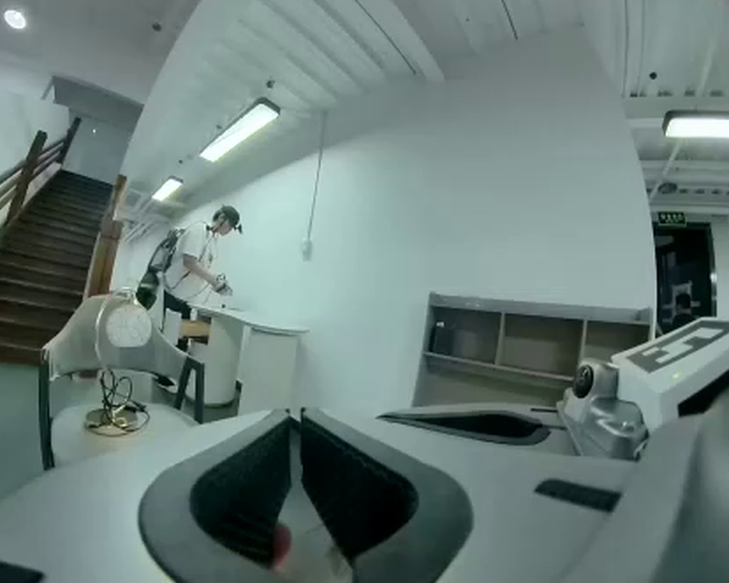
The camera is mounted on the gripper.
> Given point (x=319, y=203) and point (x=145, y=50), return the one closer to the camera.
Point (x=319, y=203).
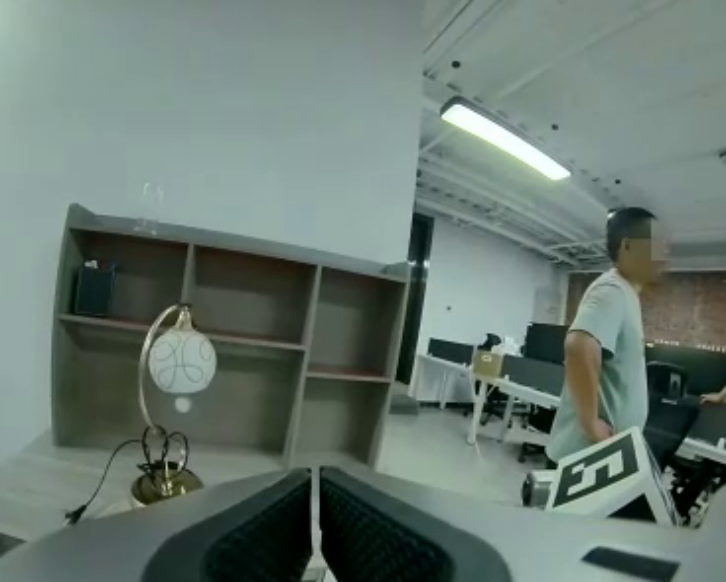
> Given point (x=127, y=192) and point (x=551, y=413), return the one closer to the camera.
Point (x=127, y=192).
